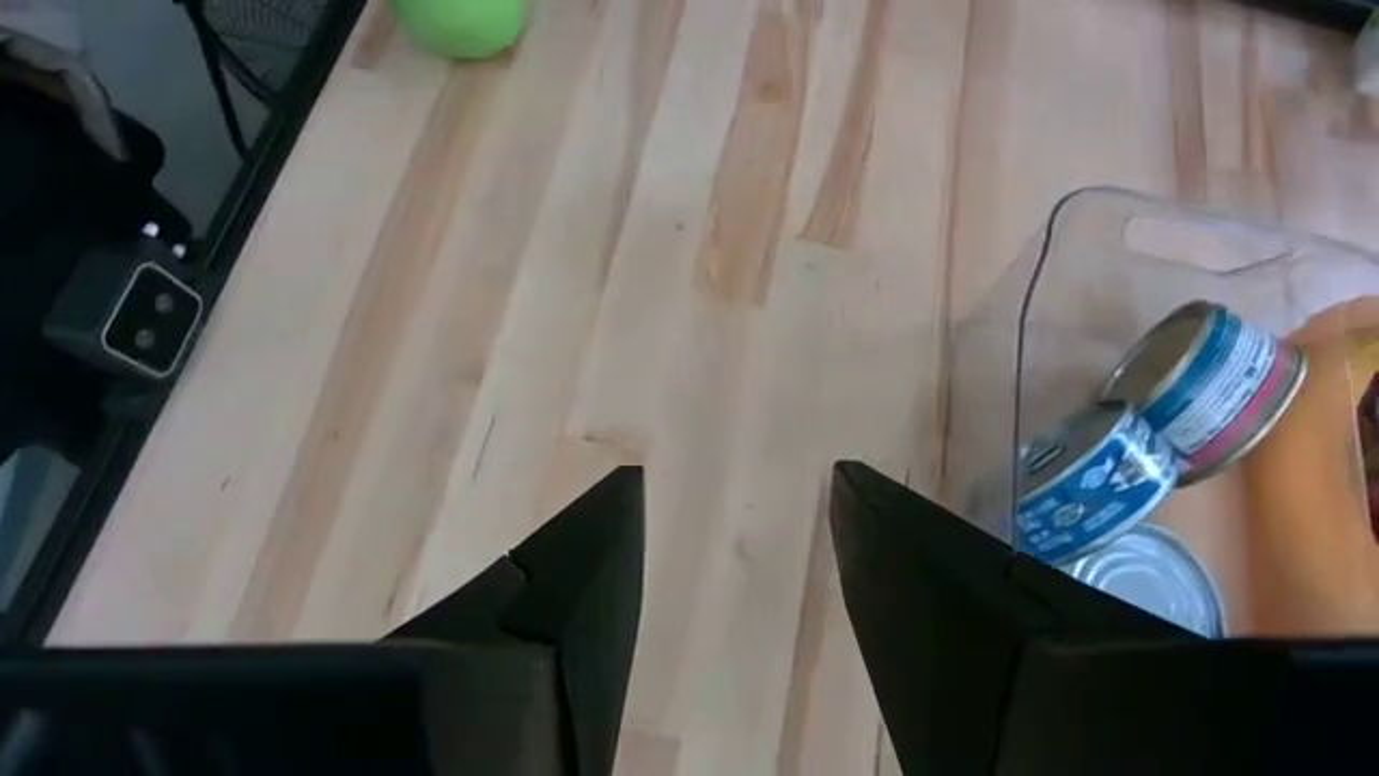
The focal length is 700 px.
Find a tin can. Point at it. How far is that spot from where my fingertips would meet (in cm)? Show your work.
Where the fingertips would meet: at (753, 504), depth ≈ 10.9 cm
Tin can: at (1209, 376), depth ≈ 30.2 cm
Ahead = object depth - fingertip depth = 30.2 - 10.9 = 19.3 cm
Right of the fingertips ≈ 21.8 cm
Down from the fingertips ≈ -2.2 cm
Distance = √(ahead² + right² + down²) = √(19.3² + 21.8² + (-2.2)²) = 29.2 cm
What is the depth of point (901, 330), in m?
0.386
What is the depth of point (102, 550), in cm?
30.9
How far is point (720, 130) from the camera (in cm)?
41.7
